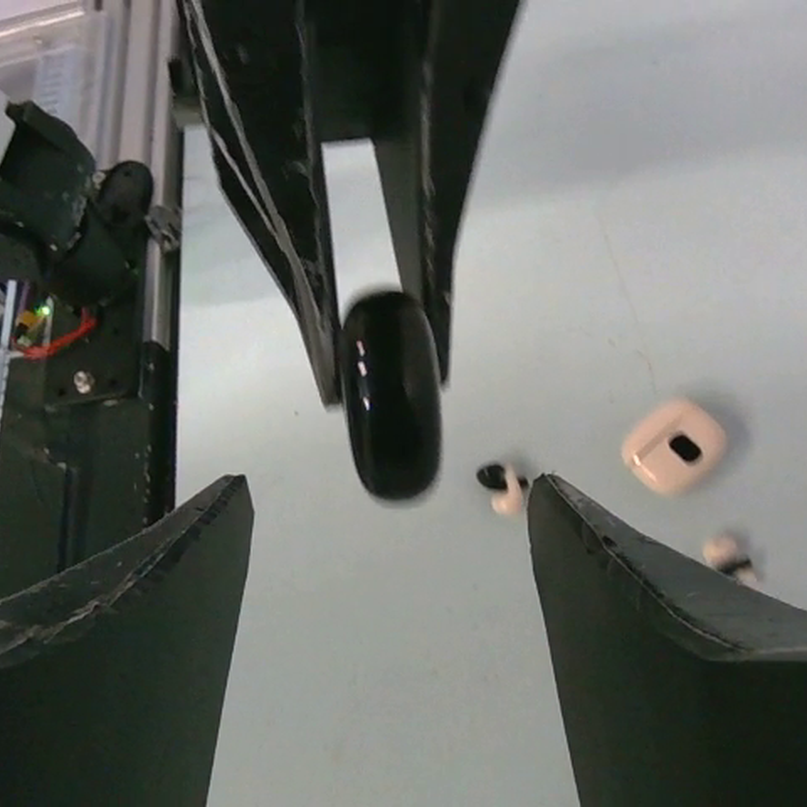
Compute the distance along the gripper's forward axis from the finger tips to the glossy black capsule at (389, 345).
approx. 35 millimeters

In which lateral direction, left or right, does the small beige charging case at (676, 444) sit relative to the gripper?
right

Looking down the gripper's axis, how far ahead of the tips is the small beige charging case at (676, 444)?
approx. 155 millimeters

